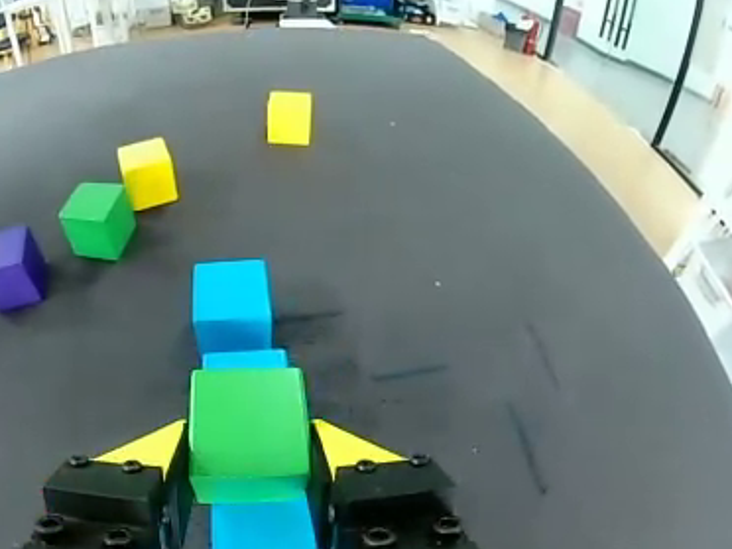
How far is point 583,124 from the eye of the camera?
8.311 feet

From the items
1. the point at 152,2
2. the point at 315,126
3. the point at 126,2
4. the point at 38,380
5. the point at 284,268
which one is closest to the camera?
the point at 38,380

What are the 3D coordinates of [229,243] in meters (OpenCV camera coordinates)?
(-0.073, -0.017, 0.214)

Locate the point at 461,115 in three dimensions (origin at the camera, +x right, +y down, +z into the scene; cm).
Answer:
(9.8, -15.0, 37.5)

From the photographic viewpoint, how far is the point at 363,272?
216 mm

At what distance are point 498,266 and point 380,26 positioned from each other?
3.96 m

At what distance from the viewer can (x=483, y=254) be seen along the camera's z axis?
242 millimetres

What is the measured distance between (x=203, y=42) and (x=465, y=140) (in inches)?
14.01

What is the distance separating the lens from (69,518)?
0.05m

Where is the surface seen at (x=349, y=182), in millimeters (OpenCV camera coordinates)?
(-10, -60, 268)

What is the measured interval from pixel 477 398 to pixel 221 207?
17.4 cm

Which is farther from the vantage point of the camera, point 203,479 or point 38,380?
point 38,380

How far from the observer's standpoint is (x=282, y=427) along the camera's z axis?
3.63 inches

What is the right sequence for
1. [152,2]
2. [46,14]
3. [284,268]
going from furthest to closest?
1. [152,2]
2. [46,14]
3. [284,268]

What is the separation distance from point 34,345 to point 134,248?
0.08 m

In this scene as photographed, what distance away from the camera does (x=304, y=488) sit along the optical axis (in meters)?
0.09

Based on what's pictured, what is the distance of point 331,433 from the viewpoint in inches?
3.71

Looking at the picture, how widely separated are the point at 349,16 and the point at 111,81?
360.5 cm

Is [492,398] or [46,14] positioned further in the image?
[46,14]

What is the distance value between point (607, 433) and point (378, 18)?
13.260 feet

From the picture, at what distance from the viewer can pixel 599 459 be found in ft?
0.54

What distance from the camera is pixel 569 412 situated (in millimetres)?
179

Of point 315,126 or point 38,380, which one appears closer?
point 38,380
